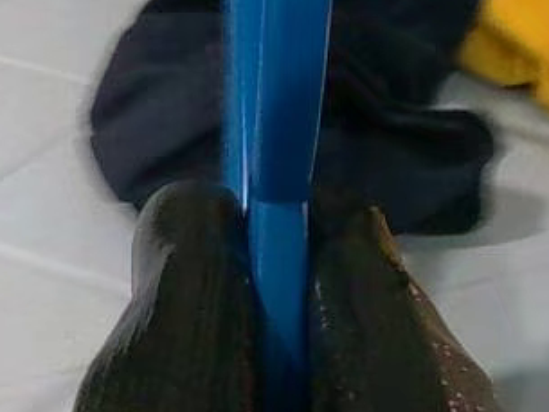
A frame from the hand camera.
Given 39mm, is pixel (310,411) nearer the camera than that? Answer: Nope.
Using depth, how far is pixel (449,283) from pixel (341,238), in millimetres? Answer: 172mm.
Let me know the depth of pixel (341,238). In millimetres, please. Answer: 78mm.
